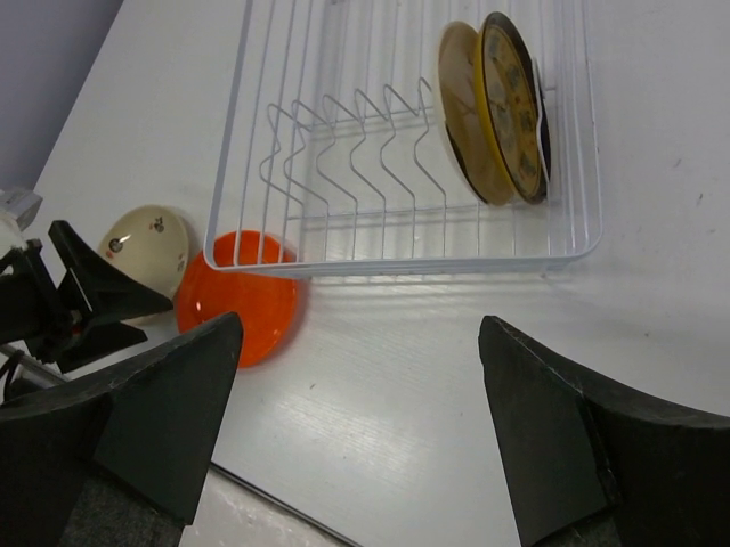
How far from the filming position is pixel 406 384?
0.406 m

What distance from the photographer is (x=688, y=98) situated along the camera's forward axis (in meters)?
0.384

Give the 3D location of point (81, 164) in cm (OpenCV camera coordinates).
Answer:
(-42.6, -15.5, 64.4)

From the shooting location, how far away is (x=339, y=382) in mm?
428

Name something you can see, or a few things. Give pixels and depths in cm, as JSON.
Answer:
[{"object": "cream plate", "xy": [456, 108], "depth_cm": 31.3}, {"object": "mustard-yellow plate", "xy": [513, 108], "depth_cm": 34.5}]

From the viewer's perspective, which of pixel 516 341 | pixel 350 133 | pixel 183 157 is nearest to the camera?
pixel 516 341

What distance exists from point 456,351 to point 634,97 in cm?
28.0

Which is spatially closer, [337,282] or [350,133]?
[337,282]

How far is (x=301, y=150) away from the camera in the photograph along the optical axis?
1.669ft

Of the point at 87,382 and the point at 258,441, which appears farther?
the point at 258,441

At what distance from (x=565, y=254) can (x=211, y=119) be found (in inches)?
17.97

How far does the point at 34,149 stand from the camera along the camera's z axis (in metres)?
0.702

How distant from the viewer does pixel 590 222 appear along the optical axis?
15.26 inches

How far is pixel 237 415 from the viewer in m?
0.456

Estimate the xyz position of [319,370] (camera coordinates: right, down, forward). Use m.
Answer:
(-0.053, 0.098, 0.438)

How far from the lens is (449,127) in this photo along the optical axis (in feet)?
1.021

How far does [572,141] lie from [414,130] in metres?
0.154

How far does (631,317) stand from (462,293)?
0.138 m
